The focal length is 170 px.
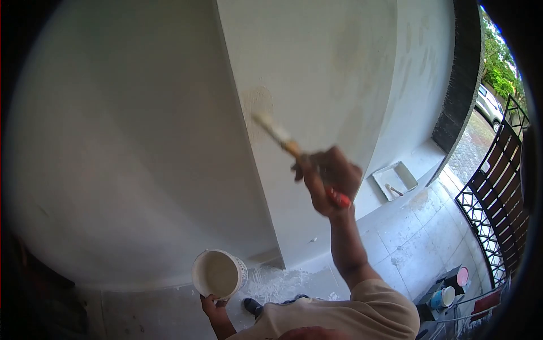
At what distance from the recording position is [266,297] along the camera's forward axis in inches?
48.90

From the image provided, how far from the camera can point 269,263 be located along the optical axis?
1.50m

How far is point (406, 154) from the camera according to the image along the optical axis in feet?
4.36

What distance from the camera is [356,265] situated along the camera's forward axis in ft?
0.94

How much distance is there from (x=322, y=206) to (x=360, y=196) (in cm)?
120.1

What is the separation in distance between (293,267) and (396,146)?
1.43m

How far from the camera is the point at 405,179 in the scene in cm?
115.2

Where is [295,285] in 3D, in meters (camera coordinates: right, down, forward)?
(0.239, 1.035, 1.292)

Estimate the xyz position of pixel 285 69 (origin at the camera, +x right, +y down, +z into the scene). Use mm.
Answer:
(28, -166, 255)

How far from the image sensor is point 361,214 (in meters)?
1.13

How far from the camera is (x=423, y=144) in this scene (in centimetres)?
137.8

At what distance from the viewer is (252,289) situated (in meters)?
1.31

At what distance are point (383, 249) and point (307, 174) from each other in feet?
5.88

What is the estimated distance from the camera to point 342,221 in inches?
9.30

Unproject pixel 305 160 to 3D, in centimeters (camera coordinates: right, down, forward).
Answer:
(4.3, -1.1, 20.0)
